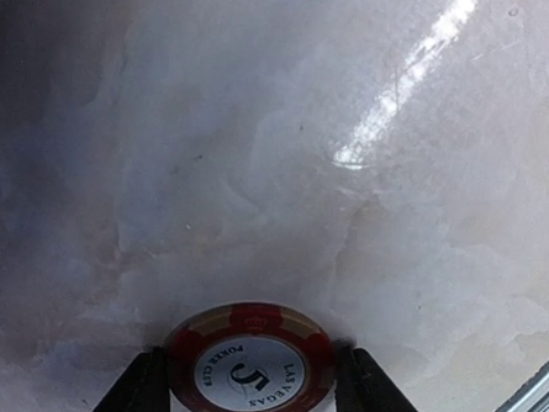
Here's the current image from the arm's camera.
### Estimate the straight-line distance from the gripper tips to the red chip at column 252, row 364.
The fingertips are 0.3 centimetres from the red chip at column 252, row 364.

